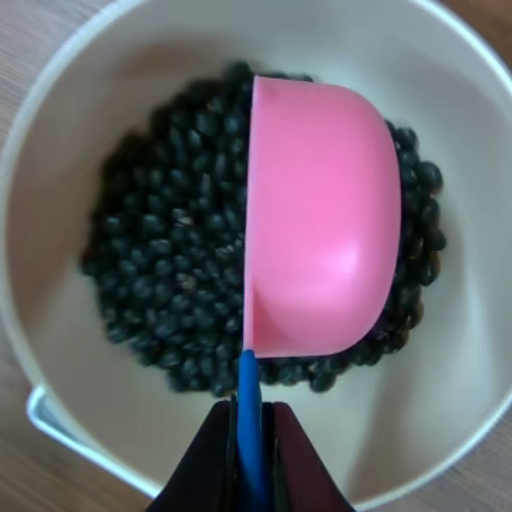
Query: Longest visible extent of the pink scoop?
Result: Around 7.0 cm.
